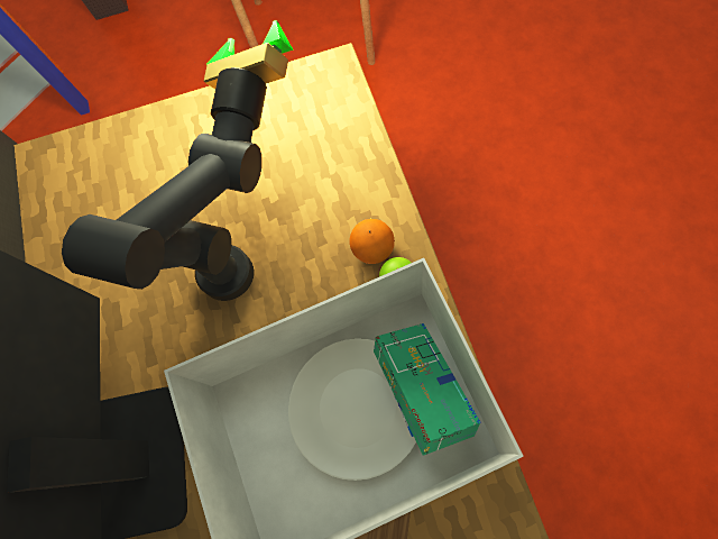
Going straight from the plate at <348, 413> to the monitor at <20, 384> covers 44.9 centimeters.
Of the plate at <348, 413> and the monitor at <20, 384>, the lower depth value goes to the monitor.
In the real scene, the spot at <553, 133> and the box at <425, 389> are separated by 126.9 centimeters, point to point.
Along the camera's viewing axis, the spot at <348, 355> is 86.8 centimeters out.
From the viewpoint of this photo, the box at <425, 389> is 74.2 centimeters away.
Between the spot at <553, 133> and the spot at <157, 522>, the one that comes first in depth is the spot at <157, 522>.
